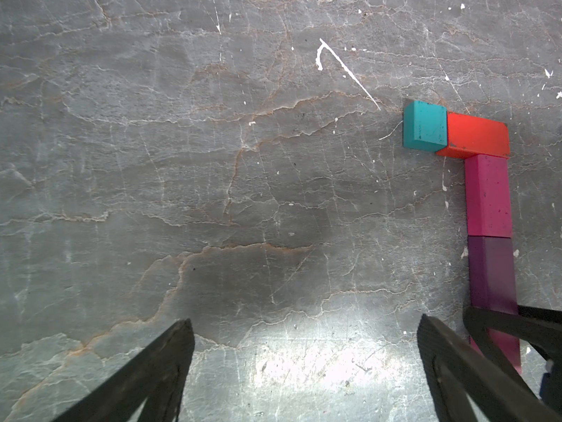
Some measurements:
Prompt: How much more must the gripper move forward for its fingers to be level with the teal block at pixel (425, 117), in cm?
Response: roughly 12.5 centimetres

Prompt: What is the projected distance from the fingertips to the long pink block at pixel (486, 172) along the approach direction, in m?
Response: roughly 0.114 metres

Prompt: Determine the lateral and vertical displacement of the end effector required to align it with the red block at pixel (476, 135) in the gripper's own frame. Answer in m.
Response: 0.137 metres to the right, then 0.047 metres up

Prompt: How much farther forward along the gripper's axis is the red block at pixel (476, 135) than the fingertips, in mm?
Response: roughly 128 millimetres

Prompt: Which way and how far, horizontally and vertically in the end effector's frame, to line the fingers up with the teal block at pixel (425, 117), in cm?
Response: 9.1 centimetres to the right, then 6.0 centimetres up

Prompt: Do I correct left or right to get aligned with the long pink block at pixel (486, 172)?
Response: right

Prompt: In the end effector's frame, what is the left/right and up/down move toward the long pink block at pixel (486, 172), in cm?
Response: 14.3 centimetres to the right, then 2.3 centimetres up

